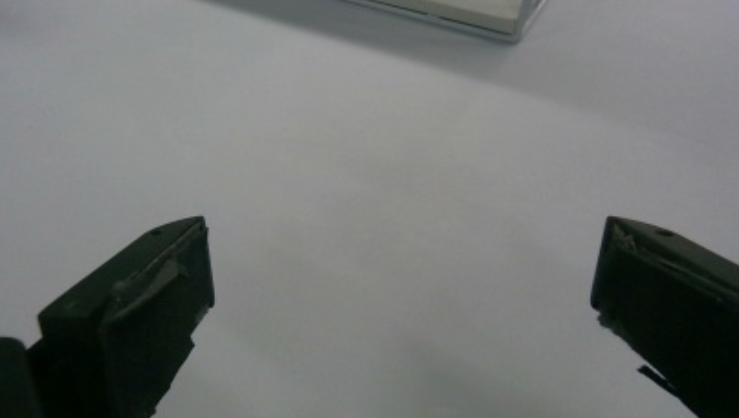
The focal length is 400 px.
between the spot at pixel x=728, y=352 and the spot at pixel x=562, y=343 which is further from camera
The spot at pixel x=562, y=343.
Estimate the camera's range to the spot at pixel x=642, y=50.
9.5 inches.
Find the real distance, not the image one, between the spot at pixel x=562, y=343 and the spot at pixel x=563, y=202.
2.6 inches.
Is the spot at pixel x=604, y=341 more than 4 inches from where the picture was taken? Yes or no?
Yes.
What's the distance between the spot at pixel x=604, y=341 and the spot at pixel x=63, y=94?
13.3 inches.
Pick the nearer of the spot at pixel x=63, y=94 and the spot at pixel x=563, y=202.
The spot at pixel x=563, y=202.
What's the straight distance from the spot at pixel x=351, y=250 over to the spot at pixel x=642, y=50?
8.6 inches.
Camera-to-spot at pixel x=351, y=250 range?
7.1 inches.
